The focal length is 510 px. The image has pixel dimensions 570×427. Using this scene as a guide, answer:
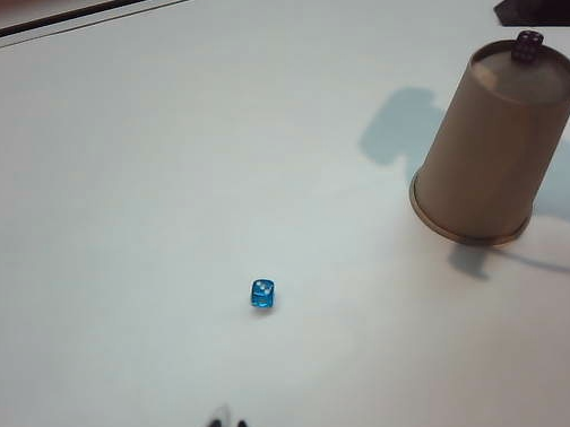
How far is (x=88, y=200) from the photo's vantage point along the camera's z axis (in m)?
0.324

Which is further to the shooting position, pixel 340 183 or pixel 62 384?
pixel 340 183

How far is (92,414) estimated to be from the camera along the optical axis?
0.239 metres

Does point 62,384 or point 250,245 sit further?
point 250,245

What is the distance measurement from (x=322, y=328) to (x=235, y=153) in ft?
0.465

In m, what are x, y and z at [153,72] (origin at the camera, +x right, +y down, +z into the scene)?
(-0.103, -0.110, 0.407)

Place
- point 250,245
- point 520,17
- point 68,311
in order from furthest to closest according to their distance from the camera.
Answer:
point 250,245 → point 68,311 → point 520,17

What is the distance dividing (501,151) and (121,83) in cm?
27.9

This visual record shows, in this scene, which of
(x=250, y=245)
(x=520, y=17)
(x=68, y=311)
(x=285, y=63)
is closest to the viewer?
(x=520, y=17)

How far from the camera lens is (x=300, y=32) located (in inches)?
17.44

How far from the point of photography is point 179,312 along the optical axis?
274 millimetres

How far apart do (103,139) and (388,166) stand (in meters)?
0.197

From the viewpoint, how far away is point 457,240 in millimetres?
305

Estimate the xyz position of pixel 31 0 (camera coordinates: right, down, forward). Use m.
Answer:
(-0.231, -0.194, 0.475)

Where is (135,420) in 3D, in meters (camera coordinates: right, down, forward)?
(-0.071, 0.098, 0.238)

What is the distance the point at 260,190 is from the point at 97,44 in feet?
0.696

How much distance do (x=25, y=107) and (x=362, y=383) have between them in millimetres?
308

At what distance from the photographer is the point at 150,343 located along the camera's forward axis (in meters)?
0.262

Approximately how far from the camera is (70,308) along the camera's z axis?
275 mm

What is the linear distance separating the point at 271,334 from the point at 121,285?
9.0 cm

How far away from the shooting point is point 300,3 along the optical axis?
1.545 ft

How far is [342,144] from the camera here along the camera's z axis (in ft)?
1.172

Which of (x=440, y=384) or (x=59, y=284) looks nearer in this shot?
(x=440, y=384)
